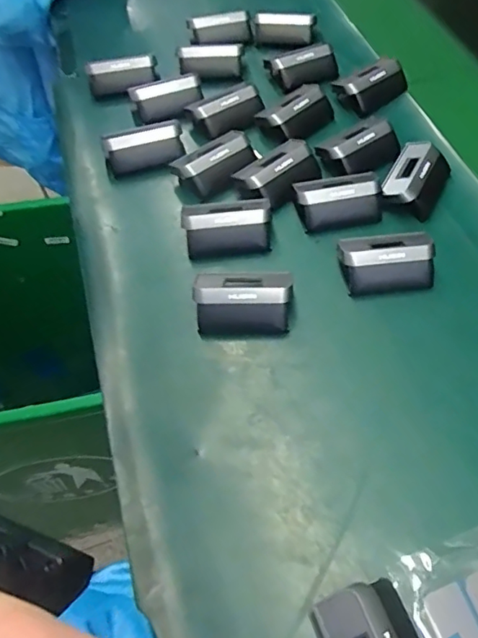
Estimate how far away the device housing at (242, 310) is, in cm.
39.6
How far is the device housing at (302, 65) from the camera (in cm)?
58.1
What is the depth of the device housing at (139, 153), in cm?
49.4
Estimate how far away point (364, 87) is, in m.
0.536
